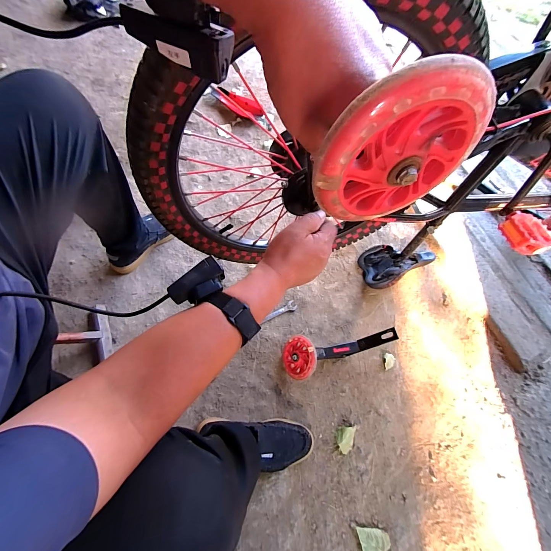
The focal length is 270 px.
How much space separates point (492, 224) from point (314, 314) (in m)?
0.69

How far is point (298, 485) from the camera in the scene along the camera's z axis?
2.085 ft

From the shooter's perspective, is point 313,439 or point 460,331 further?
point 460,331

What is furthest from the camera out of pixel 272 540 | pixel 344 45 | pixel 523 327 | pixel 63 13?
pixel 63 13

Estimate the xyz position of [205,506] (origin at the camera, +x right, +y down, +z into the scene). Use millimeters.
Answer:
(-57, 186, 220)

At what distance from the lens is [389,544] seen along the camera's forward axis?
600mm

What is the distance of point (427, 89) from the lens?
5.20 inches

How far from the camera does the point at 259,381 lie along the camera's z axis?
2.371 ft

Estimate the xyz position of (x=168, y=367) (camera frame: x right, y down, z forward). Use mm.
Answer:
(-100, 86, 254)

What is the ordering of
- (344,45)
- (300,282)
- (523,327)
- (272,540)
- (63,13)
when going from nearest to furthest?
(344,45)
(300,282)
(272,540)
(523,327)
(63,13)

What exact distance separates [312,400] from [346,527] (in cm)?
27.0

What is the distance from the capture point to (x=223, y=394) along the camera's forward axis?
0.69 m

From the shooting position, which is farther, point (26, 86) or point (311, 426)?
point (311, 426)

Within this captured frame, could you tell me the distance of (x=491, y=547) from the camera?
60.3 centimetres

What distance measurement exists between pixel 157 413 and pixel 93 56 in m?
1.62

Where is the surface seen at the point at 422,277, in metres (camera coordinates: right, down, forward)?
(0.462, 0.005, 0.861)

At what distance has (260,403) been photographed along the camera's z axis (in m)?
0.70

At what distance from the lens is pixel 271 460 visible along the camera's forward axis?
59.8cm

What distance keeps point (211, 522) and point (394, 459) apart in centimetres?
63.1

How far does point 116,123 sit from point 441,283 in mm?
1287

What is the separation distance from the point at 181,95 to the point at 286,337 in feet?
2.02

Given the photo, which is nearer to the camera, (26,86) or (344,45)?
(344,45)

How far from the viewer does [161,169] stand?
0.36 meters
